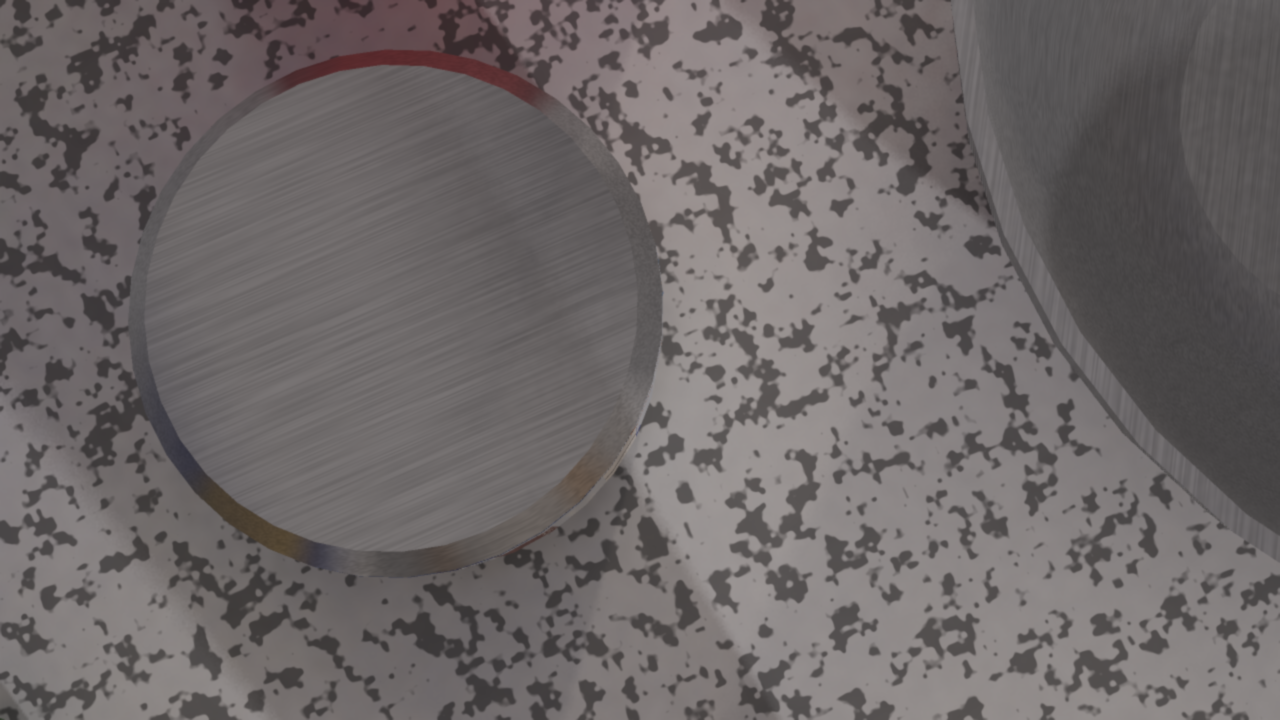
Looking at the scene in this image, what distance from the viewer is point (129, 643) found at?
239 mm

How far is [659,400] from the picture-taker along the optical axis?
244 millimetres

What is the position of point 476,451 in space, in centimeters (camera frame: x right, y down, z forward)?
(-2.5, 1.4, 20.8)

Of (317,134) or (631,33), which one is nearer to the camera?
(317,134)

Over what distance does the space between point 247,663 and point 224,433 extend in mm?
52

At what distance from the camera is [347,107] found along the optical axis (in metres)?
0.215

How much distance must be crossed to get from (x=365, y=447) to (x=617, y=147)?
7.7 centimetres

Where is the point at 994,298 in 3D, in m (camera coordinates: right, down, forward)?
(0.065, -0.011, 0.247)

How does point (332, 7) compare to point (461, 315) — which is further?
point (332, 7)

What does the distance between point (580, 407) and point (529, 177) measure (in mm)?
37

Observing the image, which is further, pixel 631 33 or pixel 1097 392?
pixel 631 33

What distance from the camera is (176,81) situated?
0.824 feet

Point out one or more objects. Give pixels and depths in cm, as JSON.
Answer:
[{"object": "can", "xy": [397, 314], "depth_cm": 21.1}]

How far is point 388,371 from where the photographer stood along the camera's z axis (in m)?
0.210

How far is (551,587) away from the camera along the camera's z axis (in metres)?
0.240

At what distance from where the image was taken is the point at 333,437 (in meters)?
0.208

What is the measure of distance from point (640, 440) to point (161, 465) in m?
0.086

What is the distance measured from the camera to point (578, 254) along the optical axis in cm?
21.2
